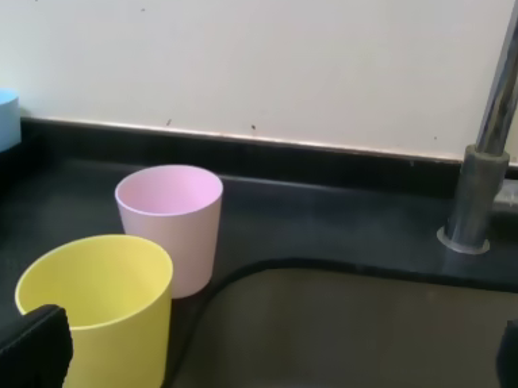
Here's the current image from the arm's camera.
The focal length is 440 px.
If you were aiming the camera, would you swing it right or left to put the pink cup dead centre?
Left
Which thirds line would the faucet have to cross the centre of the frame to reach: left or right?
Left
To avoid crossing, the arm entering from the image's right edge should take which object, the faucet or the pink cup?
The faucet
